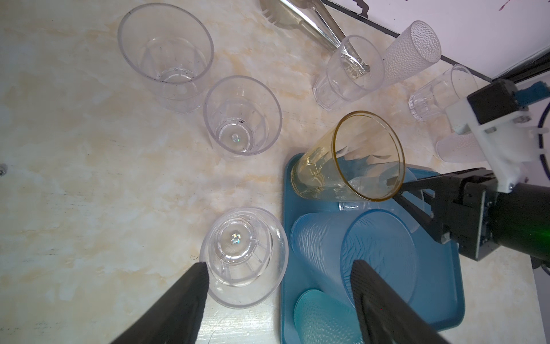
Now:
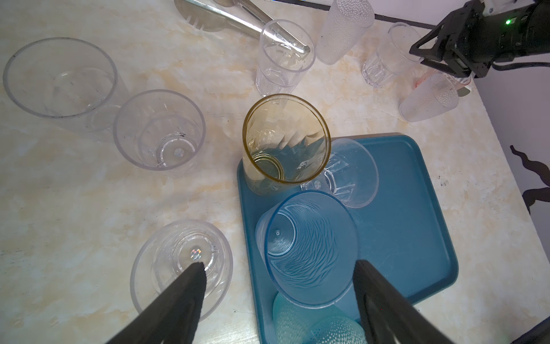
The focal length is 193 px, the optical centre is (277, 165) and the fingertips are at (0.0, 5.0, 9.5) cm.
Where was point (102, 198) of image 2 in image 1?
[160, 163]
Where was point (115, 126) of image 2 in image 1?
[205, 101]
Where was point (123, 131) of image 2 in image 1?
[209, 108]
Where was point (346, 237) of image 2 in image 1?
[401, 261]
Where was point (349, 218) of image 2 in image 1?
[408, 245]
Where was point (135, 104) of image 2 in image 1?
[224, 84]
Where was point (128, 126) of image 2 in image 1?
[211, 103]
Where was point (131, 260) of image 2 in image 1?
[177, 229]
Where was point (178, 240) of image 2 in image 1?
[223, 222]
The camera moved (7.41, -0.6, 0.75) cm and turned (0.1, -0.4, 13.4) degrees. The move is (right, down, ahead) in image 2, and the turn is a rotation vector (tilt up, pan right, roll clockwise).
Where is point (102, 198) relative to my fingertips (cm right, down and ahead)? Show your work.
Match in image 1: (160, 163)
Lens distortion: small
Without the rotation = (160, 163) rotated by (-0.1, 0.4, -13.4) degrees = (165, 190)
Shift in x = 165 - 102 = 63 px
Pixels from centre = 165 - 277 = -112 px
Depth = (focal length * move right - pixels from centre * move ahead) / shift = (193 * 7.41 - (-112) * 0.75) / 63 = (1430.13 - (-84)) / 63 = 1514.13 / 63 = 24.0 cm
Right of the camera ~ -21.8 cm
Down from the camera ~ 3.9 cm
From the fingertips = (right, down, depth) - fingertips = (-21.8, 3.9, 24.0) - (0.0, 5.0, 9.5) = (-21.8, -1.1, 14.5) cm
Would the fingertips close on that exact spot? no
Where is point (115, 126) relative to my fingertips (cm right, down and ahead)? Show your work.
Match in image 1: (205, 101)
Lens distortion: small
Without the rotation = (205, 101) rotated by (-0.1, 0.4, -13.4) degrees = (194, 120)
Shift in x = 194 - 115 = 79 px
Pixels from centre = 194 - 277 = -83 px
Depth = (focal length * move right - pixels from centre * move ahead) / shift = (193 * 7.41 - (-83) * 0.75) / 79 = (1430.13 - (-62.25)) / 79 = 1492.38 / 79 = 18.9 cm
Right of the camera ~ -15.9 cm
Down from the camera ~ -3.6 cm
From the fingertips = (right, down, depth) - fingertips = (-15.9, -3.6, 18.9) - (0.0, 5.0, 9.5) = (-15.9, -8.6, 9.4) cm
Would the fingertips close on that exact spot? no
